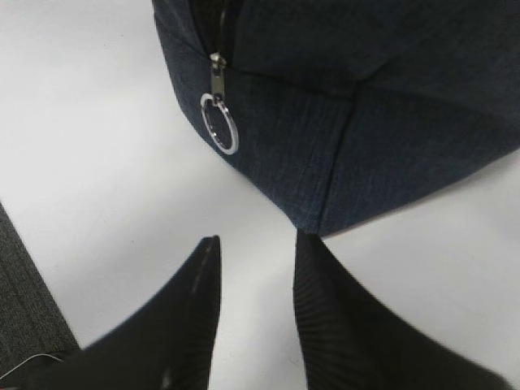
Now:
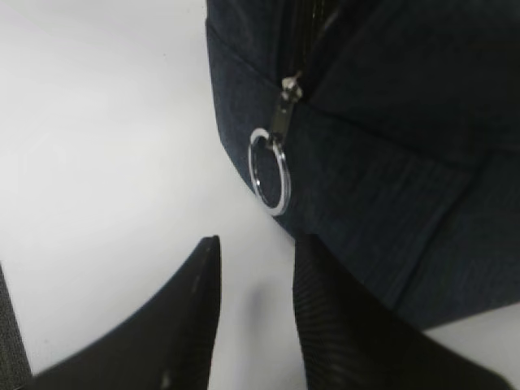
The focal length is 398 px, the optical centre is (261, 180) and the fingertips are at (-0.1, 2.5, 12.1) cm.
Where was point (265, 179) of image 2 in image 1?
[219, 130]
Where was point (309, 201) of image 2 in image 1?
[252, 137]
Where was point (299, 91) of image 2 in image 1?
[223, 61]
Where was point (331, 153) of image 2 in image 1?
[257, 101]
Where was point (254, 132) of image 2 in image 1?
[202, 97]
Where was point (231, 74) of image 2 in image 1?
[176, 53]
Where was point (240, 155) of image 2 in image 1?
[196, 115]
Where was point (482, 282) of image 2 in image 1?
[382, 184]
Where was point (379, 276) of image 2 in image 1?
[306, 187]
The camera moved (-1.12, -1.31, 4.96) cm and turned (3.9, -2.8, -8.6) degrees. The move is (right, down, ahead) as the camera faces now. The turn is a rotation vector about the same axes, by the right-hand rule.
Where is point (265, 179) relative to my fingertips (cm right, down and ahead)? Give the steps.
Match in image 1: (219, 130)
Lens distortion: small
Without the rotation = (219, 130) rotated by (-3.9, 2.8, 8.6) degrees = (245, 153)
Shift in y = 153 - 179 = -26 px
Pixels from centre = 153 - 180 = -27 px
Depth = (focal length * move down - pixels from centre * move ahead) / shift = (398 * (-1.31) - (-27) * 4.96) / (-26) = (-521.38 - (-133.92)) / (-26) = -387.46 / (-26) = 14.9 cm
Right of the camera = (x - centre x) * depth / focal length = (265 - 261) * 14.9 / 398 = 0.1 cm
Down from the camera = (y - centre y) * depth / focal length = (179 - 180) * 14.9 / 398 = 0.0 cm
Offset = (right, down, depth) - fingertips = (0.1, 0.0, 14.9) - (-0.1, 2.5, 12.1) = (0.2, -2.5, 2.8) cm
Between the fingers? no
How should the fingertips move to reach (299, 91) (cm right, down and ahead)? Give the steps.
Match in image 1: (223, 61)
Lens distortion: small
Without the rotation = (223, 61) rotated by (-3.9, 2.8, 8.6) degrees = (259, 87)
Shift in x = 259 - 299 = -40 px
Pixels from centre = 259 - 261 = -2 px
Depth = (focal length * move right - pixels from centre * move ahead) / shift = (398 * (-1.12) - (-2) * 4.96) / (-40) = (-445.76 - (-9.92)) / (-40) = -435.84 / (-40) = 10.9 cm
Right of the camera = (x - centre x) * depth / focal length = (299 - 261) * 10.9 / 398 = 1.0 cm
Down from the camera = (y - centre y) * depth / focal length = (91 - 180) * 10.9 / 398 = -2.4 cm
Offset = (right, down, depth) - fingertips = (1.0, -2.4, 10.9) - (-0.1, 2.5, 12.1) = (1.1, -4.9, -1.2) cm
Between the fingers? no
